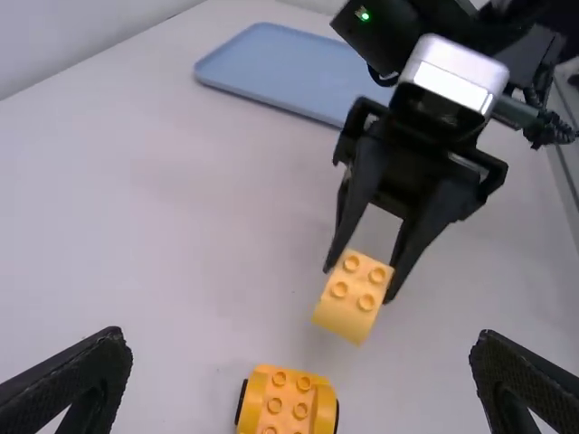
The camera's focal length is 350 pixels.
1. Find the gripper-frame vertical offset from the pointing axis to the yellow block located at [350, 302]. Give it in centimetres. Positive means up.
-5.0
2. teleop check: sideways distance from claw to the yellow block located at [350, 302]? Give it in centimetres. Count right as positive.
2.8
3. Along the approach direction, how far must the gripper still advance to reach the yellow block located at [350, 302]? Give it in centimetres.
8.1
